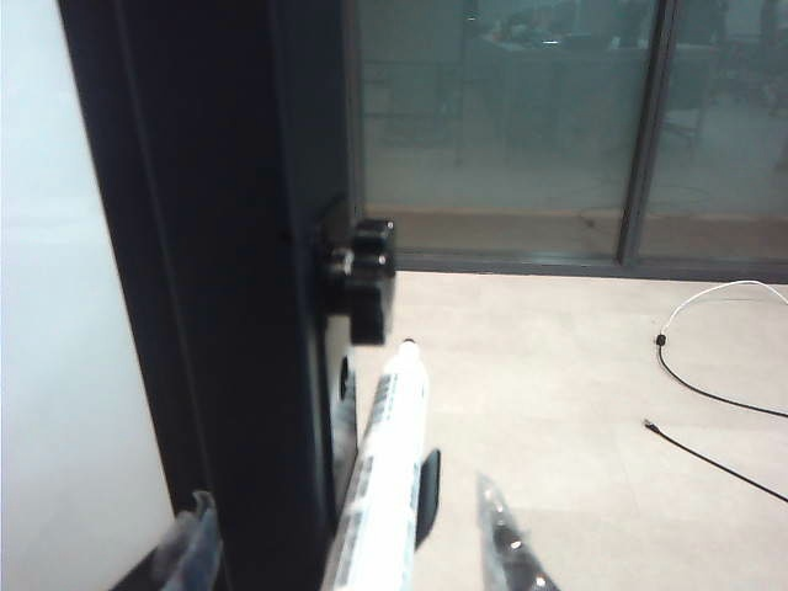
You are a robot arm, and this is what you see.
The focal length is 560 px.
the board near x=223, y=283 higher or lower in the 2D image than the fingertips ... higher
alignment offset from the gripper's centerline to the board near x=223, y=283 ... 17mm left; 41mm up
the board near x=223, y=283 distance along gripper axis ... 7mm
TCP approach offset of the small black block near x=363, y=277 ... 16mm
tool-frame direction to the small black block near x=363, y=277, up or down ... up
